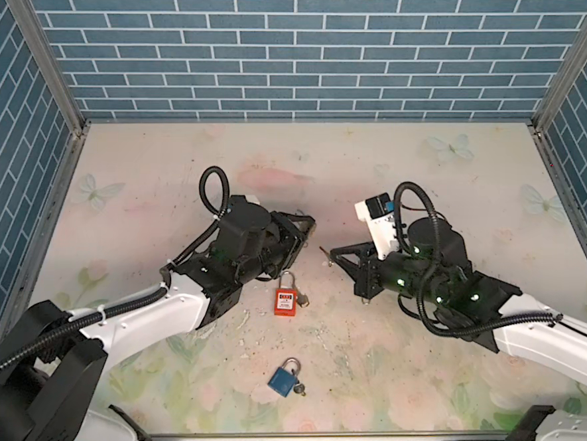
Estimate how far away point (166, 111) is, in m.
1.253
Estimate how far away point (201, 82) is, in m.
1.184
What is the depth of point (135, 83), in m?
1.184
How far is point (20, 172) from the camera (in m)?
1.022
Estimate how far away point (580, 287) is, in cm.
96.0
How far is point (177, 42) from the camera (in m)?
1.089
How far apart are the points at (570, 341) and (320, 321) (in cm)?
47.0
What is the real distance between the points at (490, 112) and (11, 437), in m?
1.196
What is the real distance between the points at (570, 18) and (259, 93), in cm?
71.1
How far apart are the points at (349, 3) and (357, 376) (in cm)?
72.2
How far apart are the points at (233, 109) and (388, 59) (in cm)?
40.3
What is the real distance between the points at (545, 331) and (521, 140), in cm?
78.2
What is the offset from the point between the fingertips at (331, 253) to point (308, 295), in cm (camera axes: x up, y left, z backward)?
-10.6, 3.3, -14.1
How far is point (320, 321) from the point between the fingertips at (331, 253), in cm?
18.2
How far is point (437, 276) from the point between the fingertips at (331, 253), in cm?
21.1
